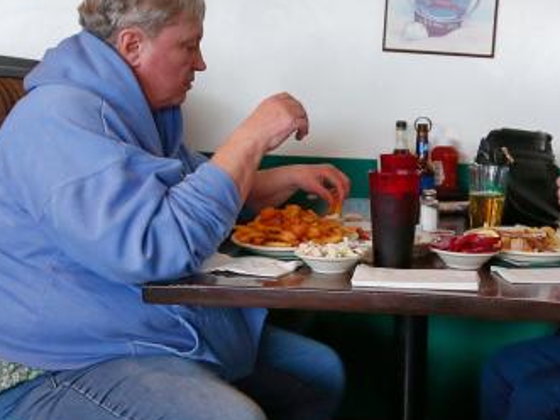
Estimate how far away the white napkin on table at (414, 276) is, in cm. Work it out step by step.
Edges: (351, 276), (479, 282)
Real span ≈ 22.4 cm
Span in pixels = √((479 − 351)² + (282 − 276)²) = 128 px
Focal length ≈ 880 px
Depth = focal length × real span / span in pixels = 880 × 22.4 / 128 = 154.0 cm
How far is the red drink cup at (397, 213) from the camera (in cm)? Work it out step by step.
Edges: (394, 171), (394, 268)
Real span ≈ 18.0 cm
Span in pixels = 268 − 171 = 97 px
Depth = focal length × real span / span in pixels = 880 × 18.0 / 97 = 163.3 cm
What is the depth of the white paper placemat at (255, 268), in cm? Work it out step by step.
Edges: (205, 261), (295, 271)
Real span ≈ 16.7 cm
Span in pixels = √((295 − 205)² + (271 − 261)²) = 91 px
Depth = focal length × real span / span in pixels = 880 × 16.7 / 91 = 161.5 cm
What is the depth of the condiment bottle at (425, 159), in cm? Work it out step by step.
Edges: (421, 116), (427, 190)
Real span ≈ 23.8 cm
Span in pixels = √((427 − 421)² + (190 − 116)²) = 74 px
Depth = focal length × real span / span in pixels = 880 × 23.8 / 74 = 283.0 cm
